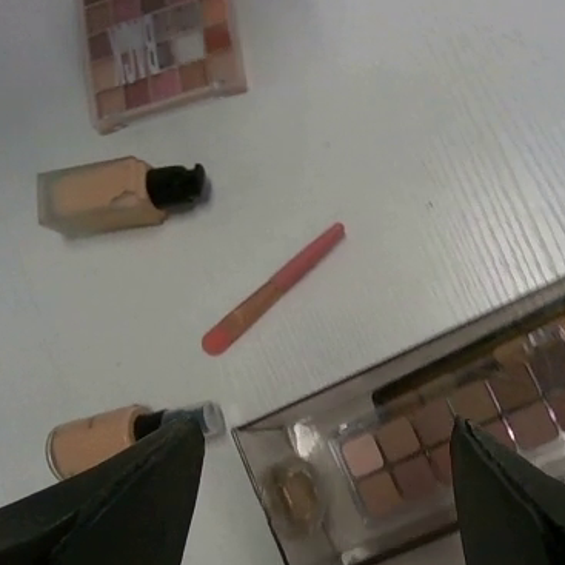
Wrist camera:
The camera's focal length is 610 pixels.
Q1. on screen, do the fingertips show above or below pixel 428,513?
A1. above

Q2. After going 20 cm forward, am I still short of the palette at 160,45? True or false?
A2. true

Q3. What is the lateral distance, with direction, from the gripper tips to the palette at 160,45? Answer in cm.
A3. 11.3 left

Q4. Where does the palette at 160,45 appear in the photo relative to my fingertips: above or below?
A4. above

